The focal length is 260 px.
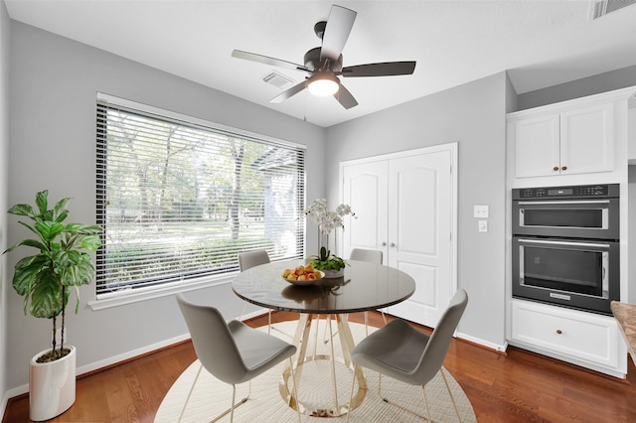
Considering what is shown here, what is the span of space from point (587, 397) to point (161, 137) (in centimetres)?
411

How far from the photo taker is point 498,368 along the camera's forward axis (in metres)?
2.26

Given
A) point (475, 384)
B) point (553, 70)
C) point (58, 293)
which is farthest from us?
point (553, 70)

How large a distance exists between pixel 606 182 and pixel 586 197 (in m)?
0.16

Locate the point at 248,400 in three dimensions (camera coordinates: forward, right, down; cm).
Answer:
(183, -48, 132)

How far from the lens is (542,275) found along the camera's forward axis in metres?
2.41

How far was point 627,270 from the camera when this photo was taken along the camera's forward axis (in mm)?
2049

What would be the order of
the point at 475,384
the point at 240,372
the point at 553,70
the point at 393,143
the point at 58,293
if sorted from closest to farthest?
the point at 240,372 < the point at 58,293 < the point at 475,384 < the point at 553,70 < the point at 393,143

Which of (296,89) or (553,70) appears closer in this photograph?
(296,89)

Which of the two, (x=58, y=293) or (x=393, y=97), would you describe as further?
(x=393, y=97)

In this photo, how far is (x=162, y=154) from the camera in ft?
8.42

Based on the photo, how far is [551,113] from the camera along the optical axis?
2.37m

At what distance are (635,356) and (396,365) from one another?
865mm

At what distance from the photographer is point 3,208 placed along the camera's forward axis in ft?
5.65

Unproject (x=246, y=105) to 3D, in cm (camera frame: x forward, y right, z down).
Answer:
(323, -87, -130)

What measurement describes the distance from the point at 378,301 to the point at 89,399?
214cm

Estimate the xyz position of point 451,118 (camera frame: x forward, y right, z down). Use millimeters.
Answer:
(2896, 1473, -1024)

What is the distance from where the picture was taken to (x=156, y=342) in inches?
97.8

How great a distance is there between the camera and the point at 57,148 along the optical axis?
202 cm

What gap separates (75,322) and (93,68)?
207cm

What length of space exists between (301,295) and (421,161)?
7.68 ft

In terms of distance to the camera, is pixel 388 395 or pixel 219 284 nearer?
pixel 388 395

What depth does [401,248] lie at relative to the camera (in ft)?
10.8
